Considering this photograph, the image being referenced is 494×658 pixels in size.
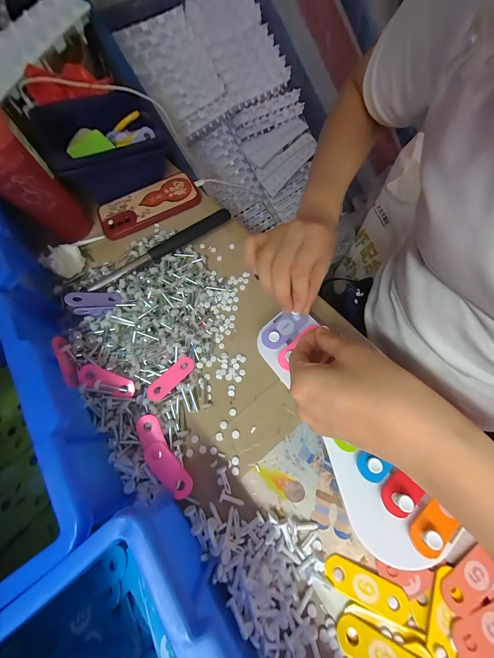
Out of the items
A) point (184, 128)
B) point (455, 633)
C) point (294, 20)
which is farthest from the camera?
point (294, 20)

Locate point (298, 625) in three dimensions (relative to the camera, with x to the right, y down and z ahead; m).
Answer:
(0.041, 0.239, 0.188)

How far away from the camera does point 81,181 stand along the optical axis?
33.9cm

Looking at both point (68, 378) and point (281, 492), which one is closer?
point (281, 492)

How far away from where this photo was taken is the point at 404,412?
123 mm

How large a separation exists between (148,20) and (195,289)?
89.4 centimetres

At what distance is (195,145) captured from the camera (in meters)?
0.784

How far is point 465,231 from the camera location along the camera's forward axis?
172 mm

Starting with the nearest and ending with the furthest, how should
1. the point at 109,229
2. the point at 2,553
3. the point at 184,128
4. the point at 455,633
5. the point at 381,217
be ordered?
the point at 455,633 < the point at 2,553 < the point at 109,229 < the point at 381,217 < the point at 184,128

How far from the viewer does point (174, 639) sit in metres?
0.124

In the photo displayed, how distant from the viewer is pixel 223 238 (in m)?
0.346

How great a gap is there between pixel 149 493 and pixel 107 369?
0.131 metres

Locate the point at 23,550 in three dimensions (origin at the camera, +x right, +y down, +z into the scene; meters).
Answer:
(-0.199, 0.198, 0.209)

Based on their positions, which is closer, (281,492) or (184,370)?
(281,492)

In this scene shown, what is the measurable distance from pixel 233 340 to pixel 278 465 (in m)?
0.141

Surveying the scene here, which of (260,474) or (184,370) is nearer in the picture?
(260,474)

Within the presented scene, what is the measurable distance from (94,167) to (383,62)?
0.366 meters

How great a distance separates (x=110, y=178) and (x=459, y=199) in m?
0.432

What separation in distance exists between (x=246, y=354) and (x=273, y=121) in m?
0.917

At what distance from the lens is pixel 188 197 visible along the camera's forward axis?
368 mm

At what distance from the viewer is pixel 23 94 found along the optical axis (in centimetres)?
34.6

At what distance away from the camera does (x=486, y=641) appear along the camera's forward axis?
6.81 inches

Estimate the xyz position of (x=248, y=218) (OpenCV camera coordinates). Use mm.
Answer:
(6, -415, 879)
